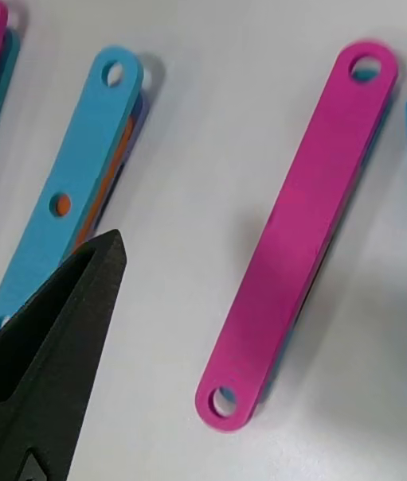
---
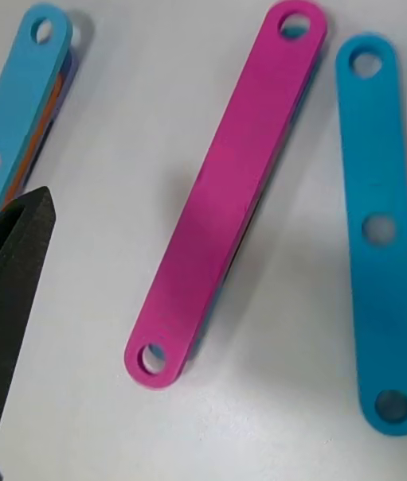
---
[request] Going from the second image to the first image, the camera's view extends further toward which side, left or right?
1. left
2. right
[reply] 1. left
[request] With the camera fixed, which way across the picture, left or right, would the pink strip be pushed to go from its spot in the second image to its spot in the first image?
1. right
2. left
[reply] 1. right
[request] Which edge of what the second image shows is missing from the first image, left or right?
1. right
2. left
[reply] 1. right
